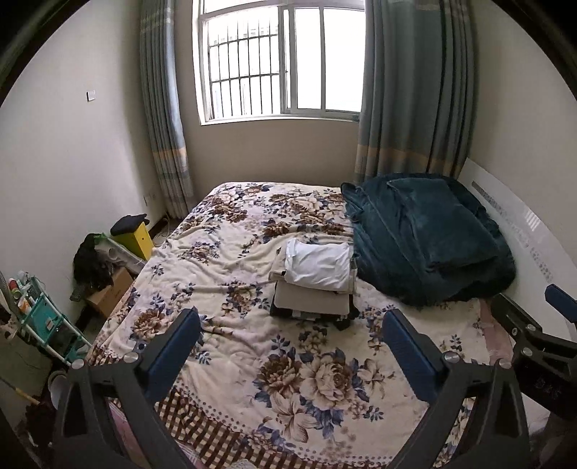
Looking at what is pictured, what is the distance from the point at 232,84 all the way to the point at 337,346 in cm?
215.7

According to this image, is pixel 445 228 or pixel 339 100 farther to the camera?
pixel 339 100

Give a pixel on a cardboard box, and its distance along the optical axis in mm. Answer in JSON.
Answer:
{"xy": [109, 294], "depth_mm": 1137}

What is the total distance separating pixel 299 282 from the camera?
690 mm

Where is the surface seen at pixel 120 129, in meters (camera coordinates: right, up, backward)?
(-1.493, 1.017, -1.297)

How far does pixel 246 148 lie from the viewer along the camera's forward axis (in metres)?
1.784

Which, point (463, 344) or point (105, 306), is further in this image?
point (105, 306)

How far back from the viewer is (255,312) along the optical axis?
784 millimetres

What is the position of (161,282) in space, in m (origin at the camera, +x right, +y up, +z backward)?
(-0.601, -0.174, -0.893)

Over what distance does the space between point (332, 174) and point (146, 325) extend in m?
1.684

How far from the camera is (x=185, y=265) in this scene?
0.979m

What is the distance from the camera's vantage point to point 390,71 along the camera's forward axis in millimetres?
1019

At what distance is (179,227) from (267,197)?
61.4 cm

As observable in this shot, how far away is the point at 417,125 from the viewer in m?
1.244

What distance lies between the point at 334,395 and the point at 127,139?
2.320 meters

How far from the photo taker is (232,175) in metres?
1.966

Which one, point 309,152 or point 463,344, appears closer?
point 463,344

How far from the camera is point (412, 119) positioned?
1.202 metres
